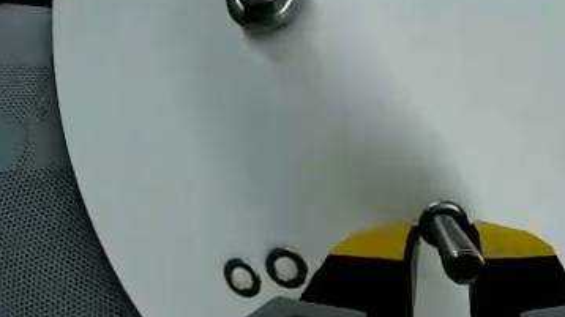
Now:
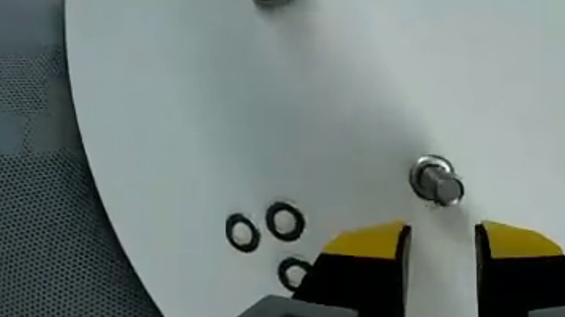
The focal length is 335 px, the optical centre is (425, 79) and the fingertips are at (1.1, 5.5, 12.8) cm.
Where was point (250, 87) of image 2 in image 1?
[242, 121]
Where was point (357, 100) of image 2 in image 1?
[359, 125]
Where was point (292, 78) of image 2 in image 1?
[288, 111]
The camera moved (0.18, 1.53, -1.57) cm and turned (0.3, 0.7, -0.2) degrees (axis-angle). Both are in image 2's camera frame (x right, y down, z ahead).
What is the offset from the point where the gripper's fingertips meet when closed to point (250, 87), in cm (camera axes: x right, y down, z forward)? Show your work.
In image 1: (242, 121)
Lens distortion: too large to triangulate
Depth ≈ 14.8 cm
Right of the camera ≈ -8.6 cm
Down from the camera ≈ 0.4 cm
Offset = (right, down, depth) - fingertips = (-8.6, 0.4, 14.8) - (1.1, 5.5, 12.8) = (-9.7, -5.1, 2.0) cm
Between the fingers? no
